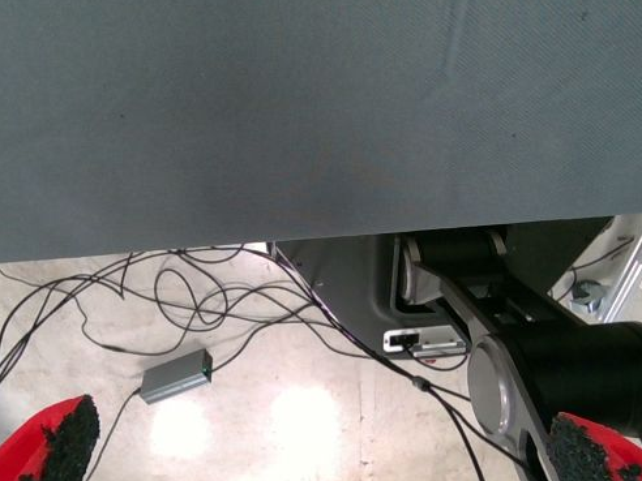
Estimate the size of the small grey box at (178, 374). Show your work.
Physical size ≈ 21.4 cm
Edge pixels: (142, 388), (211, 363)
Size in the image = √((211 - 142)² + (388 - 363)²) = 73 px
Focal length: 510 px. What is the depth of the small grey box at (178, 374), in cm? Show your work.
Distance from the camera = focal length × physical size / size in the image = 510 × 21.4 / 73 = 149.5 cm
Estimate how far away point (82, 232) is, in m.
0.222
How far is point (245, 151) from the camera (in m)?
0.205
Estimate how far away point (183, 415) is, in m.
1.605
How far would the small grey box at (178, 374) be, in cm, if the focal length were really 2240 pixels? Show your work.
Distance from the camera = focal length × physical size / size in the image = 2240 × 21.4 / 73 = 656.7 cm
